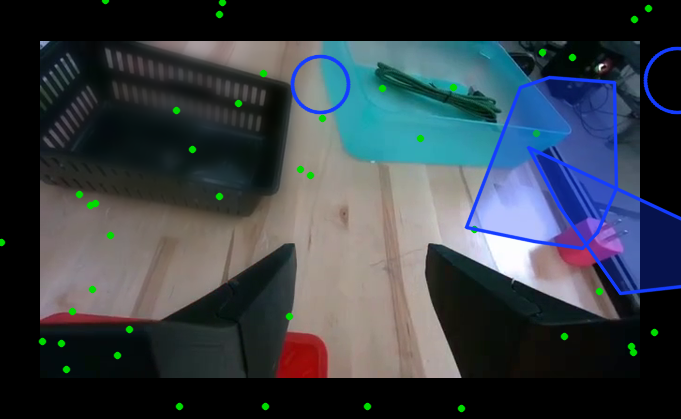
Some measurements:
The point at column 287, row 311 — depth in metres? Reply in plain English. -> The camera is separated from the point at column 287, row 311 by 0.086 m.
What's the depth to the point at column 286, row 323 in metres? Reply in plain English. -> From the lens, the point at column 286, row 323 is about 0.086 m away.
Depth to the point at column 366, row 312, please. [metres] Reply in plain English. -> The z-distance from the camera to the point at column 366, row 312 is 0.215 m.
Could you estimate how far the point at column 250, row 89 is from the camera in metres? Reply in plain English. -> The point at column 250, row 89 has a depth from the camera of 0.241 m.
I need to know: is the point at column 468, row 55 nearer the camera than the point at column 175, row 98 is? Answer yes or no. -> No.
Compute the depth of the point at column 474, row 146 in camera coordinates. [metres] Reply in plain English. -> Along the camera's viewing axis, the point at column 474, row 146 is 0.313 m out.
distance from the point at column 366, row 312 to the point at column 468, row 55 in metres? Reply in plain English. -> The direct distance between the point at column 366, row 312 and the point at column 468, row 55 works out to 0.410 m.
